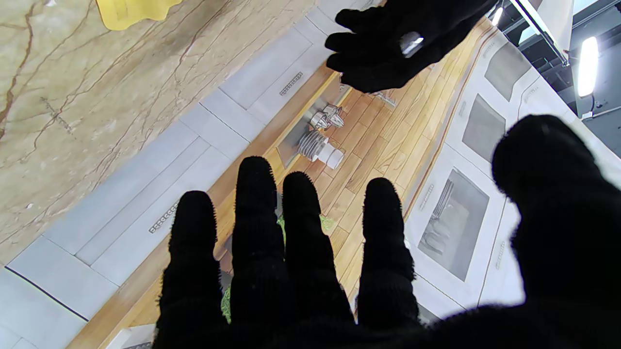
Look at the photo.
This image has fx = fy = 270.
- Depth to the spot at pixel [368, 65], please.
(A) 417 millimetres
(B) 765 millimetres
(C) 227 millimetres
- (C) 227 millimetres
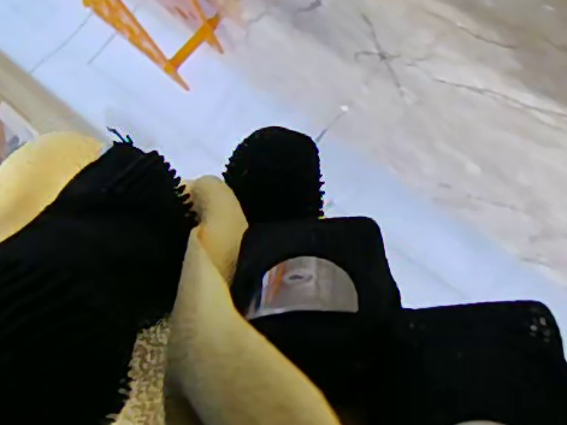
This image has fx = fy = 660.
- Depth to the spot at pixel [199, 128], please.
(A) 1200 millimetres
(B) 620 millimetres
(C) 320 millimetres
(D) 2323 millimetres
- (B) 620 millimetres
